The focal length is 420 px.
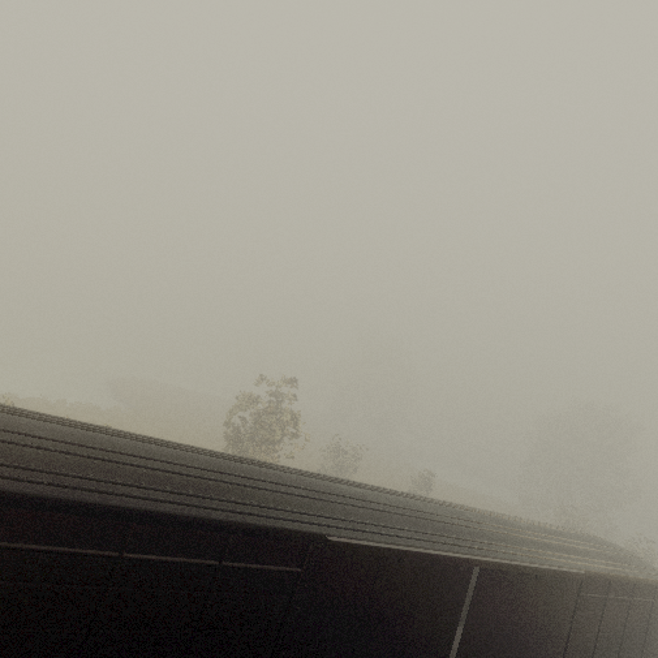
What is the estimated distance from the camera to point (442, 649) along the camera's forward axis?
8.10 metres

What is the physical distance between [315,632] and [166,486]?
341 centimetres

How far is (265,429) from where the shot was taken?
62.4 ft

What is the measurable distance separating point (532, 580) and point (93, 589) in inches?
345

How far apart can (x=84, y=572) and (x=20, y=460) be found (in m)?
1.57

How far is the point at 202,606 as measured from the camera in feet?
19.2

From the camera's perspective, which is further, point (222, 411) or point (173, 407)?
point (222, 411)

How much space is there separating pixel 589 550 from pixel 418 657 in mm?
7140

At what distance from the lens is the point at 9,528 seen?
4779 millimetres

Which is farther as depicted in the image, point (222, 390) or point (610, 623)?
point (222, 390)

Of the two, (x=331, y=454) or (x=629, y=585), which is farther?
(x=331, y=454)

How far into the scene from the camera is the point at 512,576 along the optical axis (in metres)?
8.98

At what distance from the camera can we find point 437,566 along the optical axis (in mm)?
7907

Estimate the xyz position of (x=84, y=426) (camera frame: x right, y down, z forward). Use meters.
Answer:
(-4.12, 1.66, 7.14)

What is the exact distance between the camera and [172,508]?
5.66 m

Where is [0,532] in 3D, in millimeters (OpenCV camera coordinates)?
(-3609, 2243, 4710)

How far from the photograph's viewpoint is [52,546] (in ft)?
16.4

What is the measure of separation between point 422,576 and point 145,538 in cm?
503

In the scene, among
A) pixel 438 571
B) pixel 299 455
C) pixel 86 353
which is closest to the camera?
pixel 438 571

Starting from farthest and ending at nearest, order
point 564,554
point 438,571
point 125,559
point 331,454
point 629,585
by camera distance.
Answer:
point 331,454 → point 629,585 → point 564,554 → point 438,571 → point 125,559
